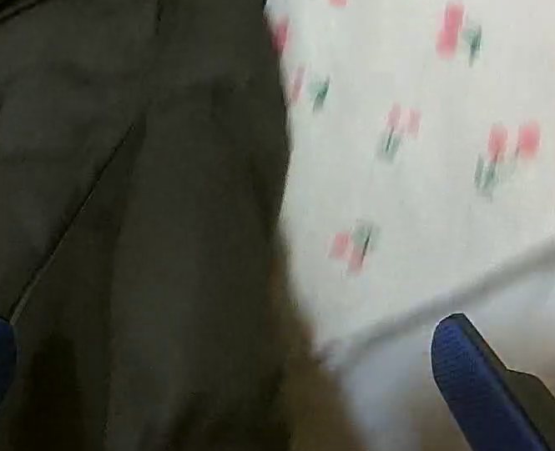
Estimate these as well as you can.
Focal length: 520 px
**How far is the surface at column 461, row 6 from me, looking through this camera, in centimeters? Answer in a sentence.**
The surface at column 461, row 6 is at a depth of 12.9 cm.

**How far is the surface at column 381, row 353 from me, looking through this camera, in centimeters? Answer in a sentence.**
The surface at column 381, row 353 is at a depth of 11.9 cm.

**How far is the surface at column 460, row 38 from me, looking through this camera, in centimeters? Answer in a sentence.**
The surface at column 460, row 38 is at a depth of 12.6 cm.

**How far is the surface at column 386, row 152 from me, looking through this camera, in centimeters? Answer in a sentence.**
The surface at column 386, row 152 is at a depth of 12.9 cm.

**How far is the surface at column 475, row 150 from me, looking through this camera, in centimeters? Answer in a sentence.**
The surface at column 475, row 150 is at a depth of 11.6 cm.

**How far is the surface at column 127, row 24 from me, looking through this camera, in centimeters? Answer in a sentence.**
The surface at column 127, row 24 is at a depth of 19.1 cm.

